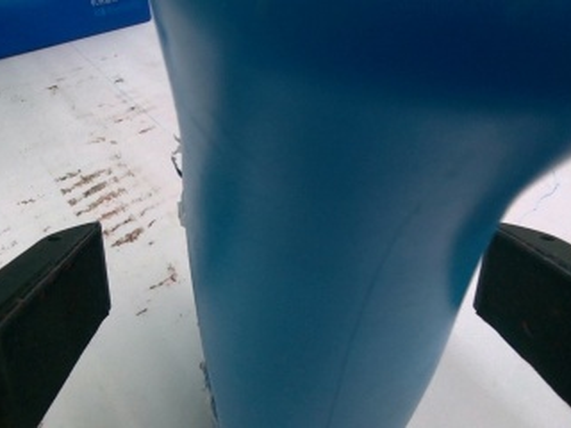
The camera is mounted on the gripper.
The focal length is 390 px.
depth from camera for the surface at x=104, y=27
0.364 m or so.
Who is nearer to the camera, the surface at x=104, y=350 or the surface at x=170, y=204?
The surface at x=104, y=350 is closer to the camera.
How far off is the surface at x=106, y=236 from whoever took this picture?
0.190 m, roughly.
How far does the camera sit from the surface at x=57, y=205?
I'd say 0.202 m.
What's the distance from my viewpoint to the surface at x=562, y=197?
It's about 0.233 m away.
